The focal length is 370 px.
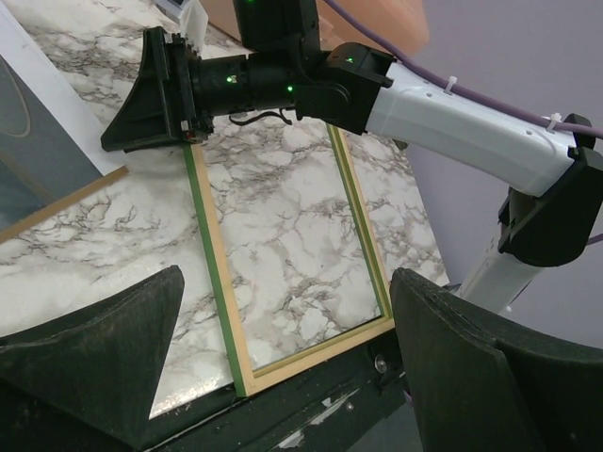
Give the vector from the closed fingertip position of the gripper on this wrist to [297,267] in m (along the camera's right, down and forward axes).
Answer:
(-0.003, 0.037, 0.398)

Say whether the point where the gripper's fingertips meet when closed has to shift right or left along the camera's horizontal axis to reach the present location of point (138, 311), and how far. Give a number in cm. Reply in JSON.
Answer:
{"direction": "left", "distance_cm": 4.2}

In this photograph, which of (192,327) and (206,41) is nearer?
(192,327)

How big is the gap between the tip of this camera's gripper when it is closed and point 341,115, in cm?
23.4

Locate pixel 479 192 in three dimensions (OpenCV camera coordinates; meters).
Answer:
(0.394, -0.085, 0.826)

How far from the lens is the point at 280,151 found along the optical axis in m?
0.599

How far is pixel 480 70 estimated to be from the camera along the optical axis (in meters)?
0.795

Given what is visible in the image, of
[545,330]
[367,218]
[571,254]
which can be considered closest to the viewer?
[571,254]

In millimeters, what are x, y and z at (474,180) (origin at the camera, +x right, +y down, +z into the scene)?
(385, -113, 828)

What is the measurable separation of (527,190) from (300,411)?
14.64 inches

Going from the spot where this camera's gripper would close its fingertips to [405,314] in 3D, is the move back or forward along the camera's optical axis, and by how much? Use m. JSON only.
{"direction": "back", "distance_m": 0.021}

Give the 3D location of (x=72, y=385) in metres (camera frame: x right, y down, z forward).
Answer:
(-0.048, 0.032, 0.076)

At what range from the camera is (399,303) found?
135 mm

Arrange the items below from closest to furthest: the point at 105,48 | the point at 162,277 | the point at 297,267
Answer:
1. the point at 162,277
2. the point at 105,48
3. the point at 297,267

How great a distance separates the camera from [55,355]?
71 mm

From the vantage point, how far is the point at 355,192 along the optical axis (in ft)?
2.253

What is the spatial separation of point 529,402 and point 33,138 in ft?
1.423

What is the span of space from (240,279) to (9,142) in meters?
0.275

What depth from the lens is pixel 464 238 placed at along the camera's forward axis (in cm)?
86.0

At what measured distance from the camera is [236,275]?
47.1 centimetres

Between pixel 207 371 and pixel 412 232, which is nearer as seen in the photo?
pixel 207 371

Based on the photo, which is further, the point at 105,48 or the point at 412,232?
the point at 412,232

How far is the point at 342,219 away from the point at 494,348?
1.931 ft

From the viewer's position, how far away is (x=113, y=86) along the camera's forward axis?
43.2cm

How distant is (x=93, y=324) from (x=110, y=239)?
1.078 feet

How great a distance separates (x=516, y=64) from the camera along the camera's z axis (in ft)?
2.459

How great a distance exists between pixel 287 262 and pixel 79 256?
0.268 m
